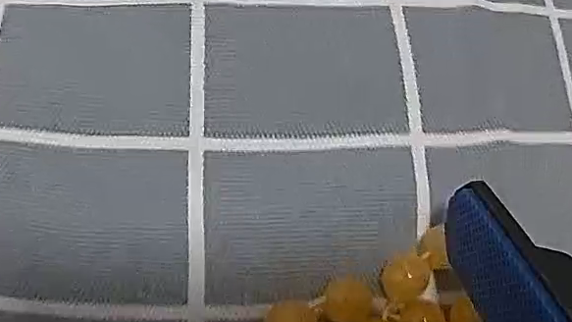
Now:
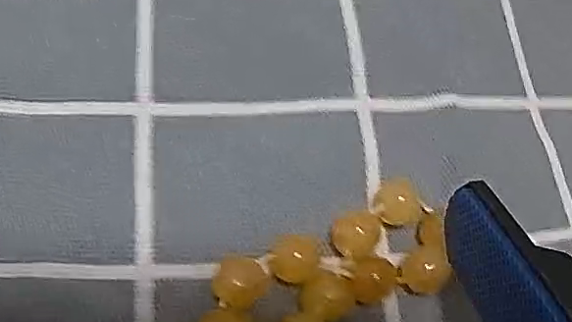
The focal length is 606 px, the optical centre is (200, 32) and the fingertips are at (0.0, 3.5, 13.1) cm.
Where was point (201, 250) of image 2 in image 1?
[252, 291]
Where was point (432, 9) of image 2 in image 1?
[485, 40]
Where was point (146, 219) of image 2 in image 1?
[197, 258]
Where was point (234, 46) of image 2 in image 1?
[287, 78]
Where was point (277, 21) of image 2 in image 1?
[330, 51]
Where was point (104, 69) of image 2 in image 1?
[154, 100]
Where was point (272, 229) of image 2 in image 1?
[323, 270]
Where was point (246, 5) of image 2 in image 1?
[300, 34]
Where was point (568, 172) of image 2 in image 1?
out of view
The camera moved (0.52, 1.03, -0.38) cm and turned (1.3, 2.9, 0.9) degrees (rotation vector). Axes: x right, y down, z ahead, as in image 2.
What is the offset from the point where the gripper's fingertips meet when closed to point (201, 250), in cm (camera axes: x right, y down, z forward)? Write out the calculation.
Match in image 1: (252, 291)
Lens distortion: too large to triangulate
Depth: about 11.4 cm
Right of the camera: about 0.0 cm
Down from the camera: about 4.3 cm
From the fingertips = (right, down, depth) - fingertips = (0.0, 4.3, 11.4) - (0.0, 3.5, 13.1) = (0.0, 0.8, -1.7) cm
Between the fingers? yes
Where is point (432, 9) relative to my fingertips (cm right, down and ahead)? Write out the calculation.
Match in image 1: (485, 40)
Lens distortion: large, but it mostly cancels out here
With the camera's turn undone = (485, 40) rotated by (-1.3, -2.9, -0.9) degrees = (449, 49)
Parallax in y = 49 - 9 = 40 px
Pixels from centre = 49 - 32 = 17 px
Depth = (focal length * move down - pixels from centre * move ahead) / parallax = (606 * 1.03 - 17 * (-0.38)) / 40 = (624.18 - (-6.46)) / 40 = 630.64 / 40 = 15.8 cm
Right of the camera: about 6.4 cm
Down from the camera: about -0.6 cm
From the fingertips = (right, down, depth) - fingertips = (6.4, -0.6, 15.8) - (0.0, 3.5, 13.1) = (6.4, -4.1, 2.7) cm
Between the fingers? no
